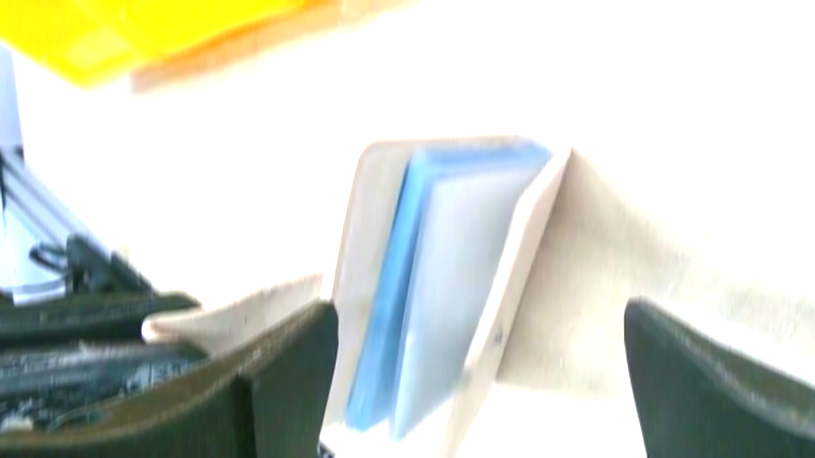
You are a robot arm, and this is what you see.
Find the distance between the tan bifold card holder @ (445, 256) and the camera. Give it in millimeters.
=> I'd estimate 167 millimetres.
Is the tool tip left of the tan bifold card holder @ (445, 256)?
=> nope
